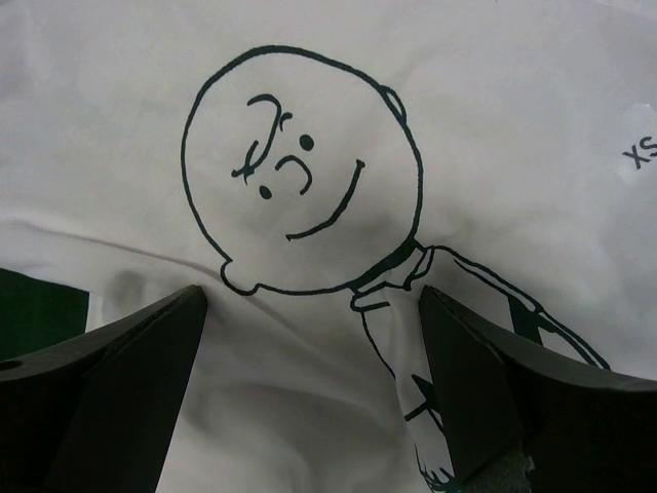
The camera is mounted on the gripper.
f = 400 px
- In standard image coordinates, is the x value of the cream t-shirt at (x=493, y=122) less than half the image width?
- No
- If you push the small white size sticker at (x=639, y=149) toward the centre of the photo, on which side of it are you, left or right?
- Right
- To extend this photo's scene beyond the gripper, continuing away from the small white size sticker at (x=639, y=149), should I add canvas on the left or right edge?
- Left
